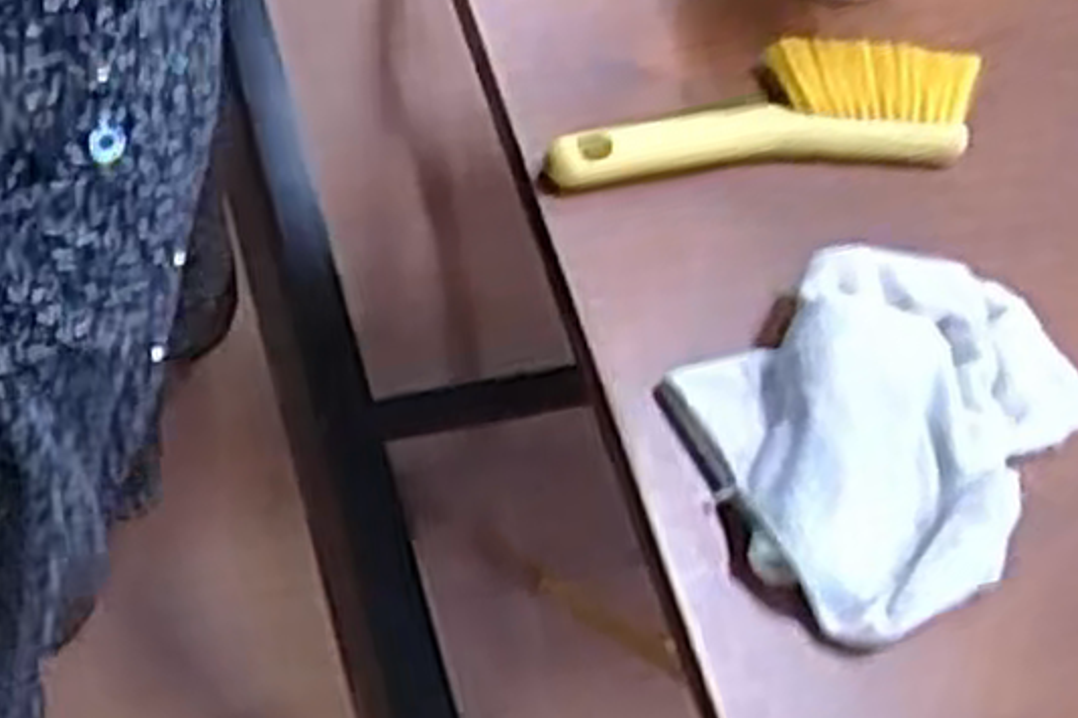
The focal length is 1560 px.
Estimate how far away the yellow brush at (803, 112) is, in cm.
79.8
